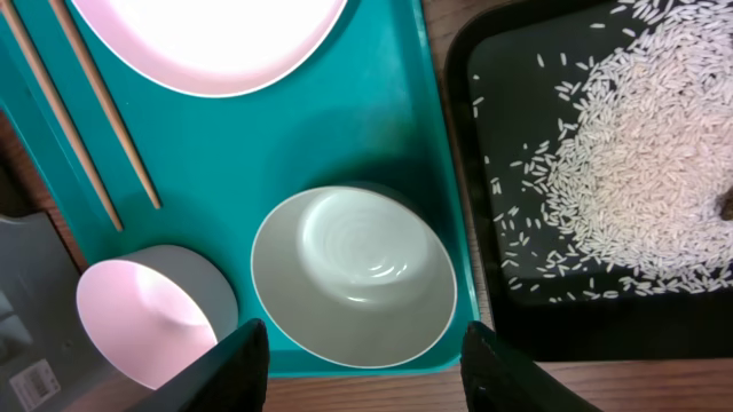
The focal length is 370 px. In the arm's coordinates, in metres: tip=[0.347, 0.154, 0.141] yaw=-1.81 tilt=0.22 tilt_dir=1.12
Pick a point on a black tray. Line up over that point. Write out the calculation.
Black tray: at (668, 326)
Where the gripper would land: (415, 175)
Offset right in the image ≈ 0.156 m
Offset up in the image ≈ -0.082 m
Image right, in the arm's axes = (cos(yaw), sin(yaw)) = (cos(-1.81), sin(-1.81)) = (-0.237, -0.972)
Image up, in the arm's axes = (-sin(yaw), cos(yaw)) = (0.972, -0.237)
Move = offset right × image right + offset up × image up = 0.156 × (-0.237, -0.972) + (-0.082) × (0.972, -0.237) = (-0.117, -0.132) m
Goal = tip + move = (0.347, 0.154) + (-0.117, -0.132) = (0.230, 0.022) m
Distance to move = √((-0.117)² + (-0.132)²) = 0.176 m
Lined up before moving (within 0.02 m)? 0.176 ≥ 0.02, so no
